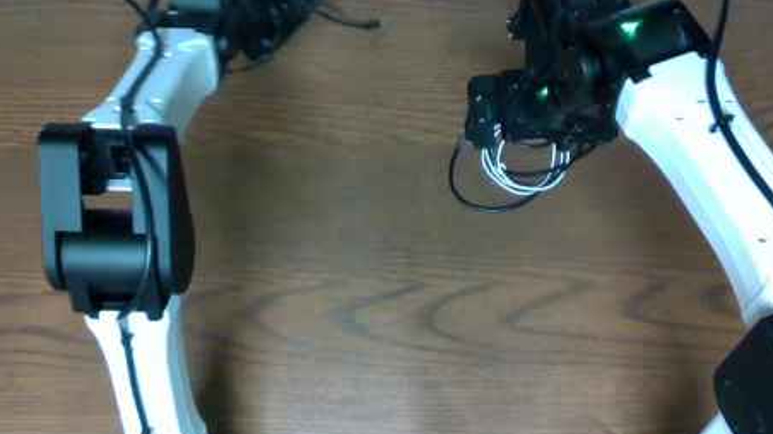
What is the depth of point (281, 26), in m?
0.862
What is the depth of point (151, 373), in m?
0.608
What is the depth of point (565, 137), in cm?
71.7
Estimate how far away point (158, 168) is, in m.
0.535
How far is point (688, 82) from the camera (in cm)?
51.0
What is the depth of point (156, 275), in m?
0.548
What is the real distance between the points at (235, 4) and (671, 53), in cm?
46.1
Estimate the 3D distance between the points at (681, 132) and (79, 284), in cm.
42.2
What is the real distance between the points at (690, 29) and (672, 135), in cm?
8.4
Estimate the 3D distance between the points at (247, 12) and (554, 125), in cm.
34.5
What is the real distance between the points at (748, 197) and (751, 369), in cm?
10.1
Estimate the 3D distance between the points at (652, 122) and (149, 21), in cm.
44.7
